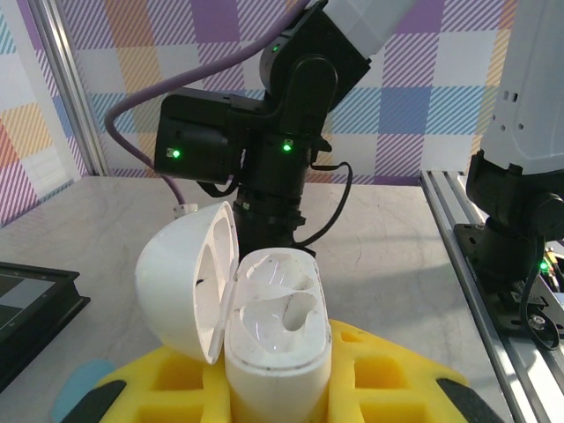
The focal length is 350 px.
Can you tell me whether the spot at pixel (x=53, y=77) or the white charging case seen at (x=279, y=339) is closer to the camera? white charging case seen at (x=279, y=339)
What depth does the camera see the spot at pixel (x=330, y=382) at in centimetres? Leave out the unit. 6.1
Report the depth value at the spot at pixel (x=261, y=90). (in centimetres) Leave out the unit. 68.1
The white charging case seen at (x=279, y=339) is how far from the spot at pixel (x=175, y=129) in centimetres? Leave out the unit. 22.1
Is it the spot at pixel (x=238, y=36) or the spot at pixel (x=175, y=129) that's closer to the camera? spot at pixel (x=175, y=129)
